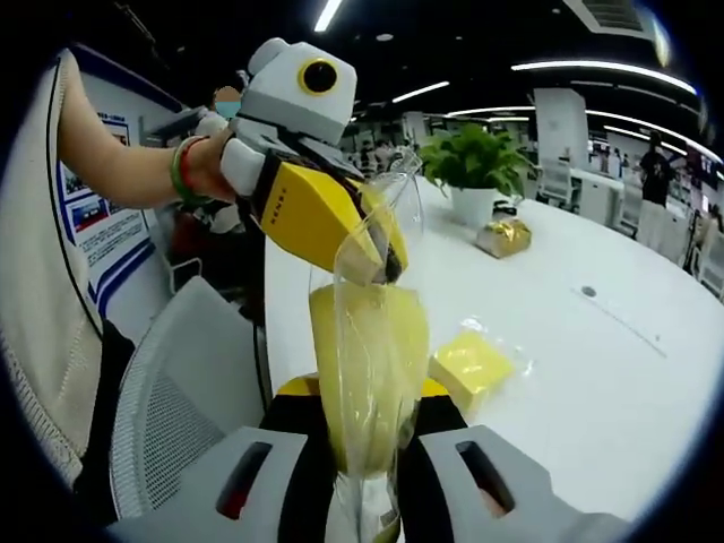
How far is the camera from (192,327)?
0.255m

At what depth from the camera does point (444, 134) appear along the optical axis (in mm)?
630

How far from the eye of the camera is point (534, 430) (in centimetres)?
17.1

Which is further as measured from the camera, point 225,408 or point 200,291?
point 200,291

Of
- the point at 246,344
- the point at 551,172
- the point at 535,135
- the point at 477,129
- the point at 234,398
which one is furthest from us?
the point at 535,135

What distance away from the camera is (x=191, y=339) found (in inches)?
9.48

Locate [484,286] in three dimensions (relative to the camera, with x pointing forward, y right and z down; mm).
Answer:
(431, 241, 37)

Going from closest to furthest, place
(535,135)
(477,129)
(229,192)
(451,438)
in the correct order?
(451,438) < (229,192) < (477,129) < (535,135)

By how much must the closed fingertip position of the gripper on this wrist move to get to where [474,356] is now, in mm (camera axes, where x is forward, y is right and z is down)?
(121, 121, 51)

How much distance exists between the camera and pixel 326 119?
139 mm

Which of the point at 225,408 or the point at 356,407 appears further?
the point at 225,408

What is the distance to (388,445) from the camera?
0.062 m

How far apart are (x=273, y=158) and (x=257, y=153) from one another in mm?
14

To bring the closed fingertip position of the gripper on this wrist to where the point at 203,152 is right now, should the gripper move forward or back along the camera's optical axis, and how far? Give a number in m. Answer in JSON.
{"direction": "forward", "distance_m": 0.023}

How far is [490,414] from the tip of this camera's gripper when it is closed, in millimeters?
198

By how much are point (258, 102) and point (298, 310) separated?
0.399 metres

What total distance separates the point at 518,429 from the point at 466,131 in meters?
0.696

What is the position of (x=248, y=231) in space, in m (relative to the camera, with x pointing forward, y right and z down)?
(1.112, -0.586, -0.187)

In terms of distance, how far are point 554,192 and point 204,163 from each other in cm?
353.8

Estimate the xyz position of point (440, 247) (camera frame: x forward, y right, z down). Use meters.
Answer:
(0.616, 0.207, -0.056)

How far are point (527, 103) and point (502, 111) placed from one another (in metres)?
0.656

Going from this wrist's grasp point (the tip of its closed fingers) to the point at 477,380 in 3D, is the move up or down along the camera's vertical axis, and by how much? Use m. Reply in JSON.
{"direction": "down", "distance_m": 0.068}

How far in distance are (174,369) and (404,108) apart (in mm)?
6080

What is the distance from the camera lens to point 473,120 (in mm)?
4251

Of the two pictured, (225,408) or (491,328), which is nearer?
(225,408)

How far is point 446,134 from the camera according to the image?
622 mm

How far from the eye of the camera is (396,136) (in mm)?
5059
